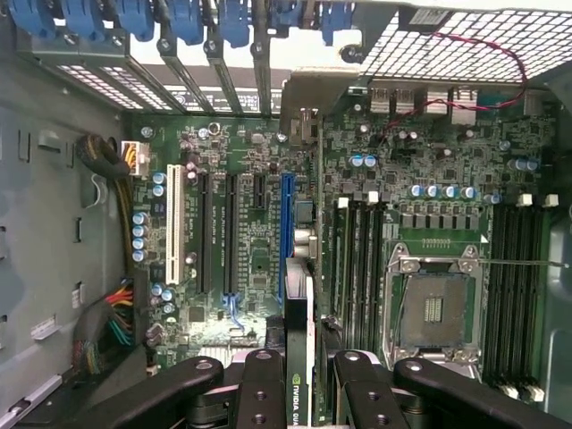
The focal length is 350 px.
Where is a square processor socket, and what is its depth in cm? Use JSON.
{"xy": [435, 297], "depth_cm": 27.1}
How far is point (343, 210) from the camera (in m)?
0.253
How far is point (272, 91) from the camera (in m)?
0.206
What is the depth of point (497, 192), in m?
0.270
